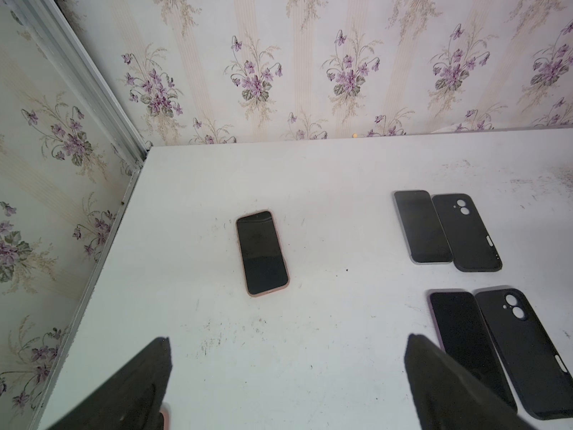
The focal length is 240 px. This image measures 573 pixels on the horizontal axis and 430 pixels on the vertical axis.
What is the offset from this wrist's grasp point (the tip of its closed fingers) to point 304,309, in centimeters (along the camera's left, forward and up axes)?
(-2.8, 29.5, -9.1)

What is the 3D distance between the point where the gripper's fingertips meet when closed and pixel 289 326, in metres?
0.304

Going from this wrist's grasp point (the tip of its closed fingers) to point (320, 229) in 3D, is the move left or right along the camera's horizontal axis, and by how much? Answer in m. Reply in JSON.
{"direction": "right", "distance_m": 0.065}

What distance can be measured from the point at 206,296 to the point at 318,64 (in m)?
0.488

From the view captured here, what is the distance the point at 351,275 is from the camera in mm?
415

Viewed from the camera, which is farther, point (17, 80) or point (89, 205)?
point (89, 205)

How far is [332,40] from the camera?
1.597 feet

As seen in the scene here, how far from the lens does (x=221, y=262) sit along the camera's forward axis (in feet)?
1.444

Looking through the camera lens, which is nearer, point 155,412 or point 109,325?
point 155,412

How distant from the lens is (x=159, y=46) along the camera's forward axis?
491 mm

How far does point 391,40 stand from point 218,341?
615 mm

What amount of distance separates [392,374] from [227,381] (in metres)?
0.231

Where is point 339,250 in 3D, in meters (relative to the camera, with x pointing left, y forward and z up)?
(-0.097, 0.440, -0.060)

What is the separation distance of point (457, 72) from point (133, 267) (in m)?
0.769

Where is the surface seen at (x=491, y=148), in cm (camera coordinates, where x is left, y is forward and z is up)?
(-48.1, 55.8, 14.7)

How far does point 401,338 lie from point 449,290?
0.379 ft

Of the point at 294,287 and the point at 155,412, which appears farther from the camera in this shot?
the point at 294,287

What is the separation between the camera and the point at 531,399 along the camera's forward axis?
0.312 meters

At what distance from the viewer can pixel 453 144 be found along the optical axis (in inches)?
22.51

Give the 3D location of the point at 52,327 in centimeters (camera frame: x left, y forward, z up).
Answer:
(39.4, 41.4, -17.7)

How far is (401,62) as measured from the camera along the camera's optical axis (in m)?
0.514

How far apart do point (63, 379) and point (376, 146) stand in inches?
27.39

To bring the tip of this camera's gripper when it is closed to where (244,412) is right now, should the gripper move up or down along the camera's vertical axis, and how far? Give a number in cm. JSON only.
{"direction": "down", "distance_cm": 19.5}

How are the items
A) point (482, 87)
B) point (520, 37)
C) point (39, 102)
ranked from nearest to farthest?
point (39, 102) < point (520, 37) < point (482, 87)

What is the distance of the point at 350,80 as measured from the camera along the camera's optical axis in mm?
539

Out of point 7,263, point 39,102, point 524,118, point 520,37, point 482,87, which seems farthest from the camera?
point 524,118

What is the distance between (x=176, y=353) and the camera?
36.6cm
